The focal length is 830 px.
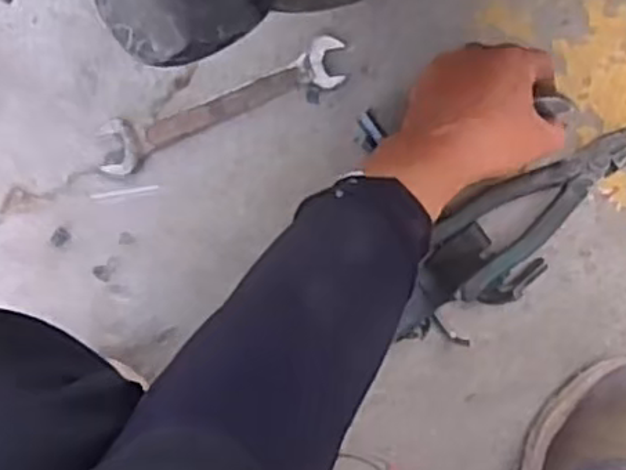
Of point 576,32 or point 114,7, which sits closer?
point 114,7

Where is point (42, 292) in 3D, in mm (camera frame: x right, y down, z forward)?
(-205, 43, 622)

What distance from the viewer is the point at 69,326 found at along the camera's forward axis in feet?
2.064

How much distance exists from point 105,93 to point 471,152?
281 millimetres

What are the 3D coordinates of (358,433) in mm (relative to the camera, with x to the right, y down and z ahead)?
(36, 156, 651)

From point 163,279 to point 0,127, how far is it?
6.47 inches

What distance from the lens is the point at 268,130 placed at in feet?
1.999

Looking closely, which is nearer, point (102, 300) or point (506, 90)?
point (506, 90)

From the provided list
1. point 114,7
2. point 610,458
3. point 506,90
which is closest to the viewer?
point 114,7

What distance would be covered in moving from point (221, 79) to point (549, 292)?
0.297 metres

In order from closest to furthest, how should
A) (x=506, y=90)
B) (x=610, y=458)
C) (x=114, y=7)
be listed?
(x=114, y=7), (x=506, y=90), (x=610, y=458)

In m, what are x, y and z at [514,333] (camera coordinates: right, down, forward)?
(0.156, 0.077, 0.643)

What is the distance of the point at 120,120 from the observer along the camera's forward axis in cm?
59.9

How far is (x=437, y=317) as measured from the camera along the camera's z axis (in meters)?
0.633

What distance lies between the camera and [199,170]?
0.608m

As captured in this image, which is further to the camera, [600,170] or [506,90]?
[600,170]

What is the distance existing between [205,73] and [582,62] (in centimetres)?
27.6

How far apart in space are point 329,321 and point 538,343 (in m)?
0.356

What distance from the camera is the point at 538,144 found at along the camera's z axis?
1.707 feet

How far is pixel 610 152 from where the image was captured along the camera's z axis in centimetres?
60.2

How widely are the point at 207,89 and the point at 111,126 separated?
7.6cm

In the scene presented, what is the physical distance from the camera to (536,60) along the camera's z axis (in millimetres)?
522

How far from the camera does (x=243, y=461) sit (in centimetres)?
28.0
